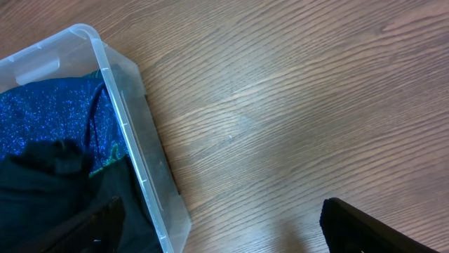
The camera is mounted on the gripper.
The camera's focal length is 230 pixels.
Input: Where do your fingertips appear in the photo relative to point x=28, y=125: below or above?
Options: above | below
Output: below
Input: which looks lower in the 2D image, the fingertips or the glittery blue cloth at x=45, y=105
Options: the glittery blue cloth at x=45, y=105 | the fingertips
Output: the fingertips
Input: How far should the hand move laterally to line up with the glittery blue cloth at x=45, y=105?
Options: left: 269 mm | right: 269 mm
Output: left: 269 mm
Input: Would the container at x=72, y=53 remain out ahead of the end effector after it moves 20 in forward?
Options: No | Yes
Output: No
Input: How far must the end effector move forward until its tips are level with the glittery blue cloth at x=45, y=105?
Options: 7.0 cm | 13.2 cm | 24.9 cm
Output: 24.9 cm
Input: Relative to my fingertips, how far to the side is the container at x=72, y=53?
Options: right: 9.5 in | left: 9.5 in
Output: left: 9.5 in
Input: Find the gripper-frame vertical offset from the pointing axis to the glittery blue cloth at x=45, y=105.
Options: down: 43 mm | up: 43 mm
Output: down: 43 mm
